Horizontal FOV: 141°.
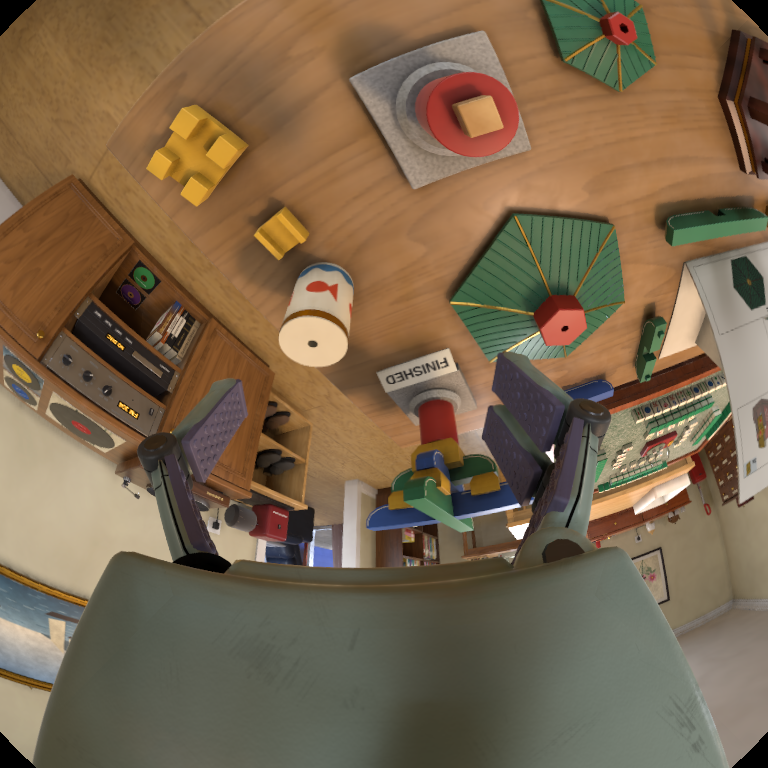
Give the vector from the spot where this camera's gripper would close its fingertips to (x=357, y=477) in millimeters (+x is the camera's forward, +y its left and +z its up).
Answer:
(2739, 245, -880)

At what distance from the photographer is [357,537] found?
2.558 m

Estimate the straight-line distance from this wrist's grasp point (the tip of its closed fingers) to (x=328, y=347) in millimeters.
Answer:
128

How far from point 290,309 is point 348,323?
0.049 meters

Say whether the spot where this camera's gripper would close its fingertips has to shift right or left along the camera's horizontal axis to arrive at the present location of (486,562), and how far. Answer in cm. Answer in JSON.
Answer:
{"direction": "right", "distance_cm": 2.3}

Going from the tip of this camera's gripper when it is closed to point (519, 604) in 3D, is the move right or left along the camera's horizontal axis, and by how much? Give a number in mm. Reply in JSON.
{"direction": "right", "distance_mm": 24}

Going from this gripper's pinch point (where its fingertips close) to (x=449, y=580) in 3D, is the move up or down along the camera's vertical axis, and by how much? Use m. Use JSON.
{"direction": "down", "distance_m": 0.020}

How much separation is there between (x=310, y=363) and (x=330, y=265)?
0.301 feet

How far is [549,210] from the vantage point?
22.0 cm

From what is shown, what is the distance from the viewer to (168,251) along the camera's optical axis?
3.282 feet

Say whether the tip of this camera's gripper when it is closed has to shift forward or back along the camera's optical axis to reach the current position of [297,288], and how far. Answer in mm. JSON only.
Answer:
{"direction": "forward", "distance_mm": 124}

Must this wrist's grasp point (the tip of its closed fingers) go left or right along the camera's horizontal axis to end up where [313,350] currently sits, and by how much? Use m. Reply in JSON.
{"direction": "left", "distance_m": 0.050}

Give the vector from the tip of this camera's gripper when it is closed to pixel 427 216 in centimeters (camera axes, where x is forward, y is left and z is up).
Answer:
(10.5, -4.3, 14.8)

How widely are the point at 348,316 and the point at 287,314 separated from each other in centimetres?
5.1

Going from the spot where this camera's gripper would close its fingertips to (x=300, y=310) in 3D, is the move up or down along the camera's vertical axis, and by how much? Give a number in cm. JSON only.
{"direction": "up", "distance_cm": 6.4}

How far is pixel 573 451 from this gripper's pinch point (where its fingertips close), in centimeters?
8.5

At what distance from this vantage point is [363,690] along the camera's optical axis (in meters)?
0.021

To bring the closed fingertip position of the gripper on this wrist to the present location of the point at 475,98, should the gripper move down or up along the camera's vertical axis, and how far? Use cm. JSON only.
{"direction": "up", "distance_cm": 14.0}

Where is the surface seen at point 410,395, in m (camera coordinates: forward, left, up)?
(0.413, -0.035, -0.015)

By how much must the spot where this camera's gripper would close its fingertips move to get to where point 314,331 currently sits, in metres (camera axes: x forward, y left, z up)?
(0.102, 0.046, 0.048)
